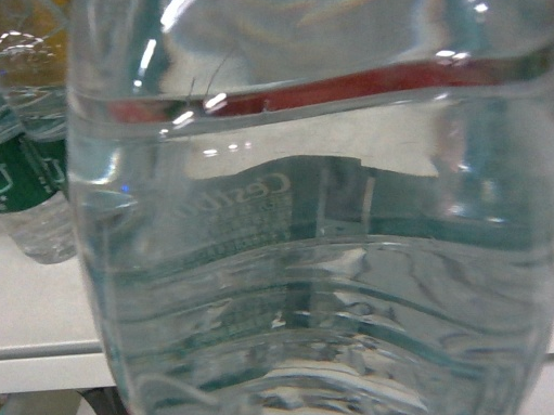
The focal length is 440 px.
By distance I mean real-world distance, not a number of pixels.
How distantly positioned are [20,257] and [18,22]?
0.726 feet

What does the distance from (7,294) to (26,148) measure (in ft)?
0.444

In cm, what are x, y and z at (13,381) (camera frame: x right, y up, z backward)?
(-19.4, -12.9, -30.4)

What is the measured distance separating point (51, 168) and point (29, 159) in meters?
0.015

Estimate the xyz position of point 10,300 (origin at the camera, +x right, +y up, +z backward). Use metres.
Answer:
(-0.219, -0.077, -0.342)

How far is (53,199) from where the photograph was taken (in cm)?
32.4

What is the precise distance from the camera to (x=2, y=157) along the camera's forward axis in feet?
0.958

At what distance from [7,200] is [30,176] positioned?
3.0cm

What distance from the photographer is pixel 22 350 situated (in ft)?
0.989

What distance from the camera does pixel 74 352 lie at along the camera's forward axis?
297 millimetres

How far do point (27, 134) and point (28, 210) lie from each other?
6.6cm

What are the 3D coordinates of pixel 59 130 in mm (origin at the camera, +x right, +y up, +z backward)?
(-143, 51, -280)

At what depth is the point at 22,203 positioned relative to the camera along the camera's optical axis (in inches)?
12.49

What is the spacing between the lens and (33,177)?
308 millimetres

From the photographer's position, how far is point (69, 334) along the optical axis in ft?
0.993

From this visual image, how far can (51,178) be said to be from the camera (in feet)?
1.032

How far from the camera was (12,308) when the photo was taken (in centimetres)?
33.4

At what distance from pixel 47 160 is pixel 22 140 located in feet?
0.068
